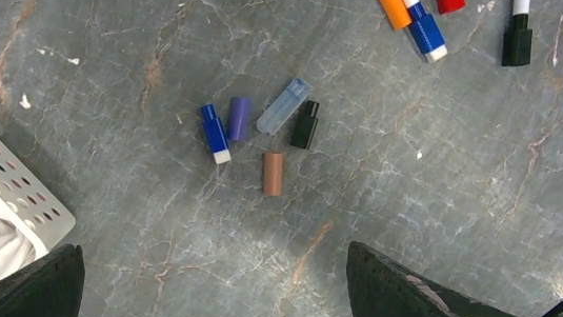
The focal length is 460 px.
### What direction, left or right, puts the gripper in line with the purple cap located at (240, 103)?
right

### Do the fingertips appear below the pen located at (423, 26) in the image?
yes

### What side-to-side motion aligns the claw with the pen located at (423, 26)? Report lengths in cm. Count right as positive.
+14.0

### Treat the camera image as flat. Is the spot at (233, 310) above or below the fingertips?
below

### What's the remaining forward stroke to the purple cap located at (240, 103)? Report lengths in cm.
17.1

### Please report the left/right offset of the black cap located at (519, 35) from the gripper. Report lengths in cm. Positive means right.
+20.3

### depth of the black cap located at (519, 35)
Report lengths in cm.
29.9

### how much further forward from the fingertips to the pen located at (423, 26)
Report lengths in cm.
19.7

